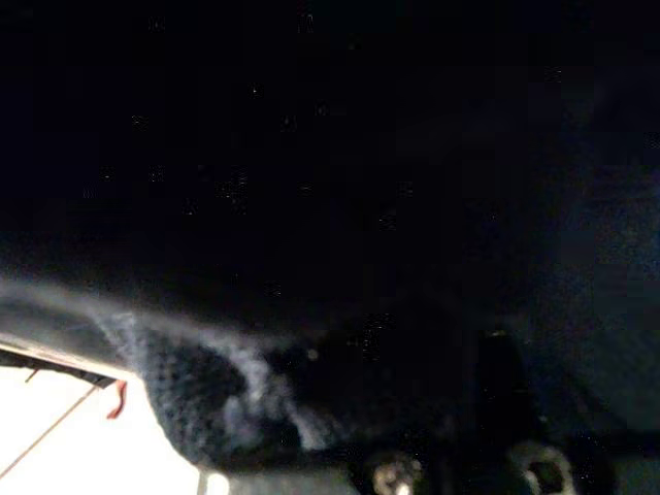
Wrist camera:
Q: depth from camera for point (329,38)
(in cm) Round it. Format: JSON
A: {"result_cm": 6}
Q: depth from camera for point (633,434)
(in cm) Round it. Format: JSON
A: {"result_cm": 5}
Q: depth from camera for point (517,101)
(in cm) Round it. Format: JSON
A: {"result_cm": 6}
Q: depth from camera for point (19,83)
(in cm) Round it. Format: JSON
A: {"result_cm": 8}
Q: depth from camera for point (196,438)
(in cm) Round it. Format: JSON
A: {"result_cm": 7}
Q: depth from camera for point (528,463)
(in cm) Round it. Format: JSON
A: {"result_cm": 5}
